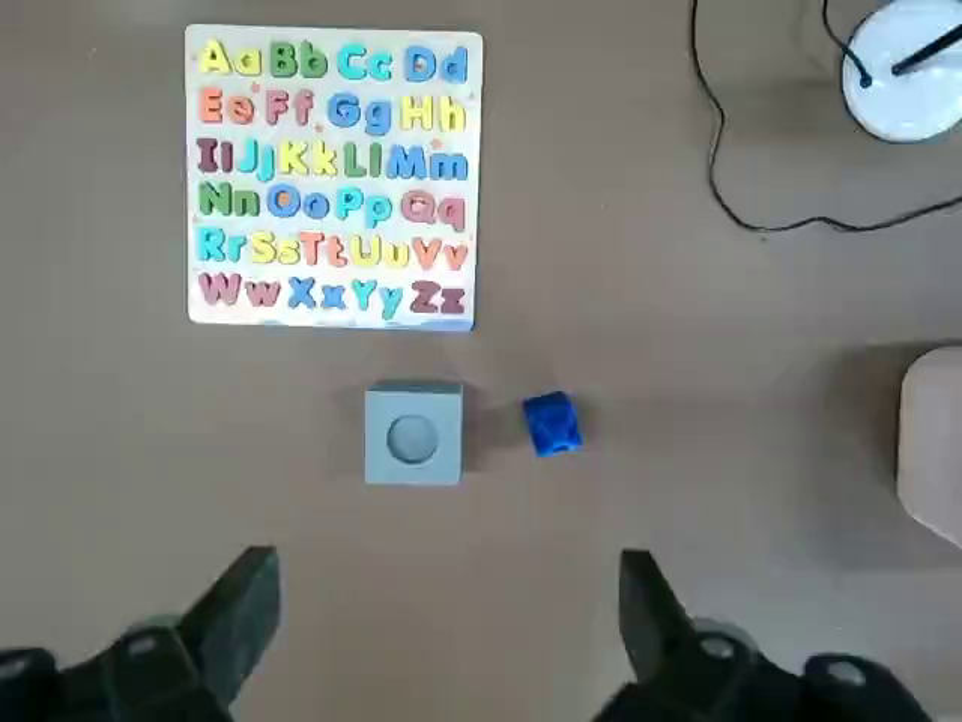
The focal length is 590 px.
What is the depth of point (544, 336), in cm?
62.4
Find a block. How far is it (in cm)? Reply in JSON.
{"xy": [412, 417], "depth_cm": 56.3}
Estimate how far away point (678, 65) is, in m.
0.589
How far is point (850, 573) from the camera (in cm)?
66.0
